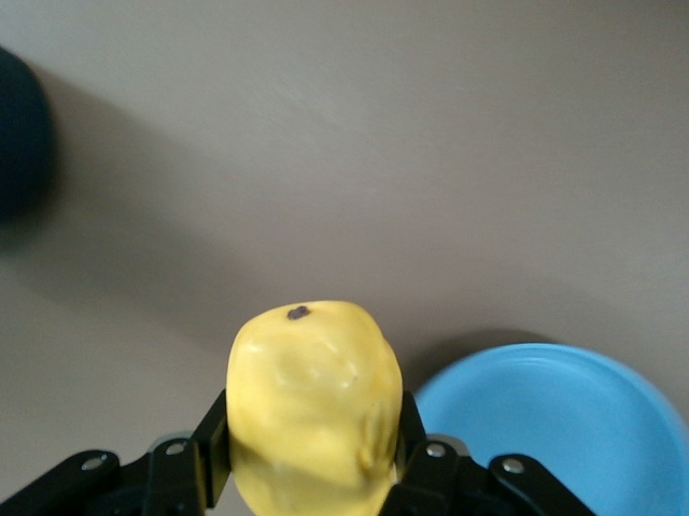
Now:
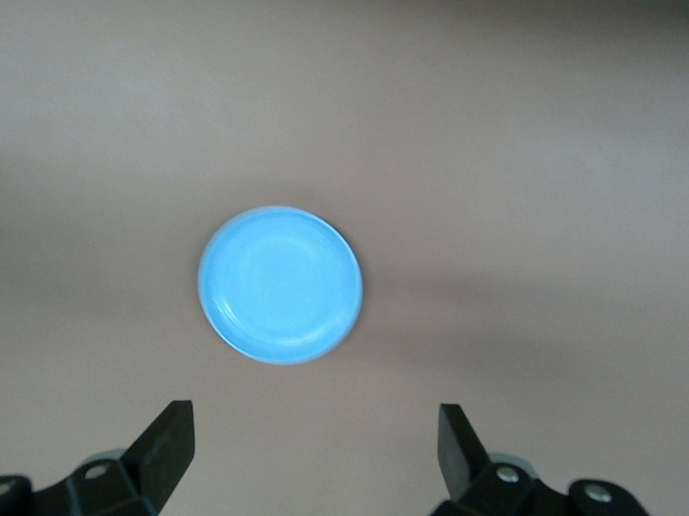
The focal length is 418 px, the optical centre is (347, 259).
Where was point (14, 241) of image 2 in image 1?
[145, 261]
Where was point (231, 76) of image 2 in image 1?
[569, 105]
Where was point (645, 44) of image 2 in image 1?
out of view
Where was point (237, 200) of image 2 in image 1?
[506, 304]
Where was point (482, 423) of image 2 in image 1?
out of view
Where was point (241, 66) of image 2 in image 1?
[593, 91]
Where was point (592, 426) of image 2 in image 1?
out of view
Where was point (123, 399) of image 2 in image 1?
out of view
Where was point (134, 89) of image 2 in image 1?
[400, 86]
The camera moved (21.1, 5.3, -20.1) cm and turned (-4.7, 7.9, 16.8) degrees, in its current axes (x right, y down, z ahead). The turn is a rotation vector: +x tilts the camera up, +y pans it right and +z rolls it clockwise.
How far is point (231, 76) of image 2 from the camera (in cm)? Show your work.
In image 1: (569, 105)
Lens distortion: small
Without the rotation = (569, 105) rotated by (4.7, -7.9, -16.8) degrees = (451, 25)
Parallax in x = 451 - 231 = 220 px
Pixels from centre = 451 - 347 = 104 px
Depth = (focal length × move right - pixels from centre × move ahead) / parallax = (418 × 21.1 - 104 × (-20.1)) / 220 = (8819.8 - (-2090.4)) / 220 = 10910.2 / 220 = 49.6 cm
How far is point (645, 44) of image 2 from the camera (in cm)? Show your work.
In image 1: out of view, so can't triangulate
Depth ≈ 49.4 cm
